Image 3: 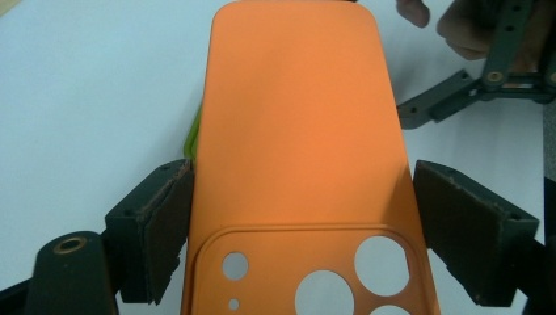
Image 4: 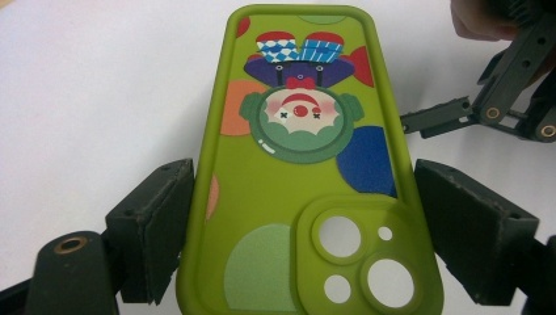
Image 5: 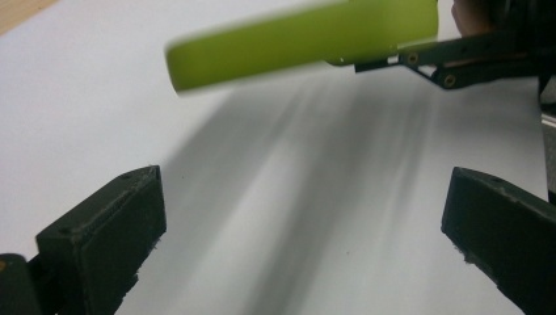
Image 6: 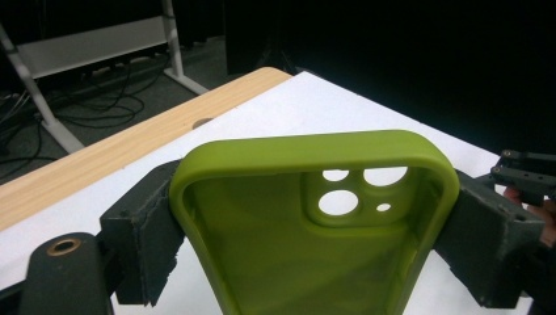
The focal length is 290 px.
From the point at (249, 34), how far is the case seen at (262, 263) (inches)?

64.2

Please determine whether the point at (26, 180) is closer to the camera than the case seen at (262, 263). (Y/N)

N

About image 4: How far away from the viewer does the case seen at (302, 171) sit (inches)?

3.5

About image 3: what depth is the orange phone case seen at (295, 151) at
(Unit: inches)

3.5

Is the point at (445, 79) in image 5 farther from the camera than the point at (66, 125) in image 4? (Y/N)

N

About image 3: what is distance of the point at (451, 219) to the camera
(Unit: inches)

2.9

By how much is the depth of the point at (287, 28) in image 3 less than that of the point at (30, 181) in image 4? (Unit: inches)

3.0

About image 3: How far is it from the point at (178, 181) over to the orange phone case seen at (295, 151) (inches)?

1.4

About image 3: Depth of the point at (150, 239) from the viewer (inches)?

2.4

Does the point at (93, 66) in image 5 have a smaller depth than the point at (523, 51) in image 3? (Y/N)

N

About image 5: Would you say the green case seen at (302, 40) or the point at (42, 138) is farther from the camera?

point at (42, 138)

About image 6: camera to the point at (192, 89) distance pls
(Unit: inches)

69.3

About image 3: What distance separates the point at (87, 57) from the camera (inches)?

10.0

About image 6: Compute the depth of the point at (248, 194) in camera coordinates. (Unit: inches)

3.1

